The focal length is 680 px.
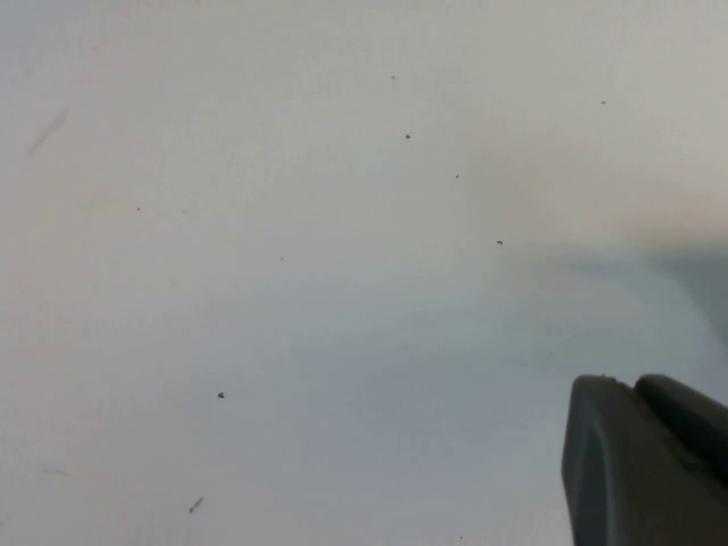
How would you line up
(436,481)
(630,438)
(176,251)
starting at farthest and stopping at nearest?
(176,251)
(436,481)
(630,438)

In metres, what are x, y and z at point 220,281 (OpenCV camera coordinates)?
(-0.063, 0.000, 0.313)

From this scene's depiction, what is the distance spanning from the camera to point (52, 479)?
250 millimetres

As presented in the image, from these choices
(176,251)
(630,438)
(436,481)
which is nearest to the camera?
(630,438)

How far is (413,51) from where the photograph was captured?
0.456 m

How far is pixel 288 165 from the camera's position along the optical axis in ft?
1.214

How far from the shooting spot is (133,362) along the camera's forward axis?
28.6 centimetres

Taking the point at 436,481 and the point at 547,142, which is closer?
the point at 436,481

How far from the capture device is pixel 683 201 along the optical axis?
1.083ft

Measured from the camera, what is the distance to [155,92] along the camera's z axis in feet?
1.425

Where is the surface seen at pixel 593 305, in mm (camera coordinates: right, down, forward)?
(97, 10, 287)

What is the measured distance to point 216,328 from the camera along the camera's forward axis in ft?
0.966

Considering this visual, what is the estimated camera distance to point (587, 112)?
39.1 centimetres

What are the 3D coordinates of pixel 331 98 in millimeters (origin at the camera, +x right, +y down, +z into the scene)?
(-17, -112, 418)

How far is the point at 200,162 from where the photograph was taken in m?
0.378

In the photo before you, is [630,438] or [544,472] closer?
[630,438]

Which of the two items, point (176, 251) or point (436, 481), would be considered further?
point (176, 251)

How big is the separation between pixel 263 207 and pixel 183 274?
56 mm

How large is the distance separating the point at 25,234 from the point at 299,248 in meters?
0.139

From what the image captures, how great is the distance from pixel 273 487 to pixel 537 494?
9.0cm

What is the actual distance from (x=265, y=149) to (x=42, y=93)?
168mm

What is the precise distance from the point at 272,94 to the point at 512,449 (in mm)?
273

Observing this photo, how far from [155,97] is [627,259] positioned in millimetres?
295
